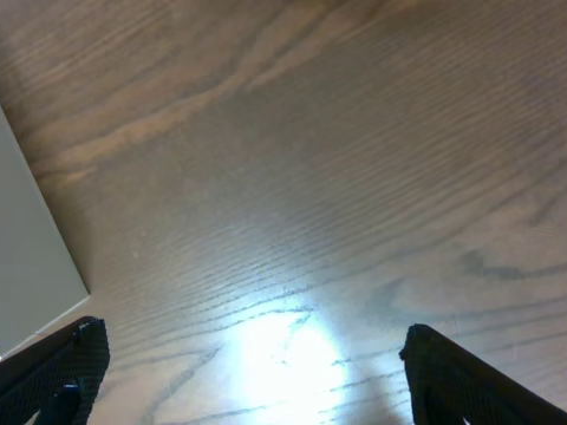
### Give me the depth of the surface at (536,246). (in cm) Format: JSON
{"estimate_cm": 29.3}

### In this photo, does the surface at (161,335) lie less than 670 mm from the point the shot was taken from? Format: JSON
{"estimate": true}

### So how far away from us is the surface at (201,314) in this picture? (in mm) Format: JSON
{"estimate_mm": 320}

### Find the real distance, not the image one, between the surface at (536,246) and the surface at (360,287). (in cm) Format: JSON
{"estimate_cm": 12.9}

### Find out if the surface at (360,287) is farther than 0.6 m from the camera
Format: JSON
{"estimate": false}

